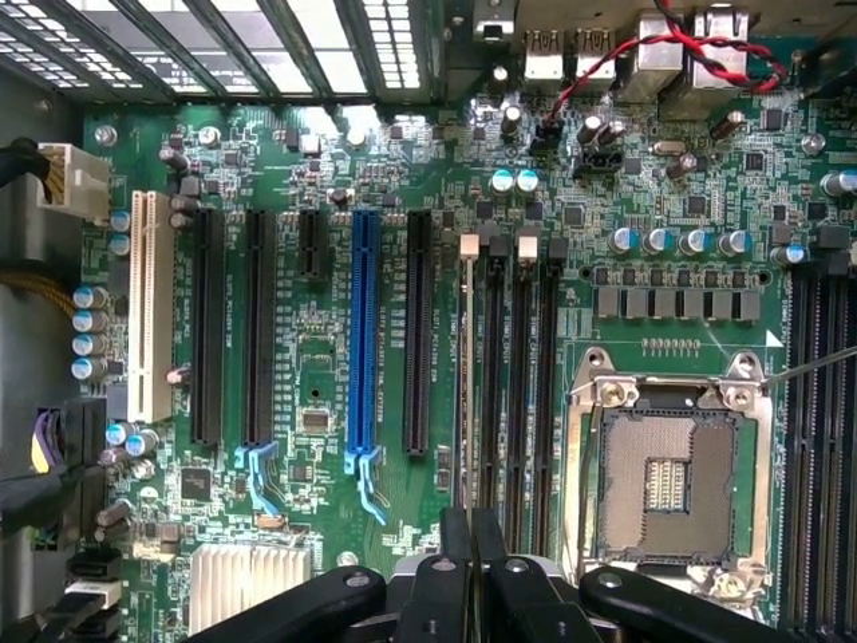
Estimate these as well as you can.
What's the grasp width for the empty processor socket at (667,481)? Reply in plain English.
Around 1.9 inches, I'd say.
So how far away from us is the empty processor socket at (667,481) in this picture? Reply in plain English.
7.8 inches, roughly.
